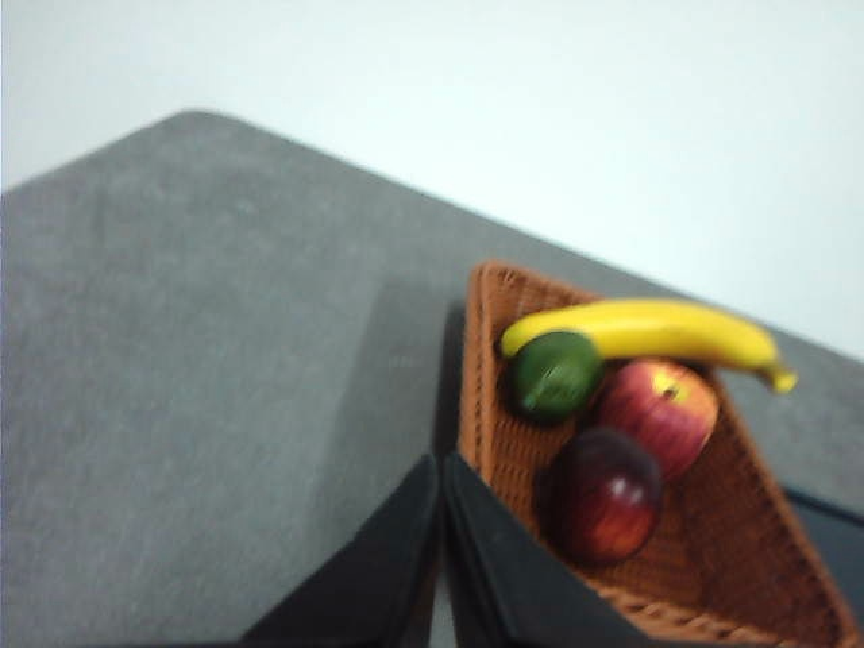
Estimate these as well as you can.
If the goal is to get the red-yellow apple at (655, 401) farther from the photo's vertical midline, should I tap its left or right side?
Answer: Left
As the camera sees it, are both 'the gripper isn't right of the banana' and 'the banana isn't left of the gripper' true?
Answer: Yes
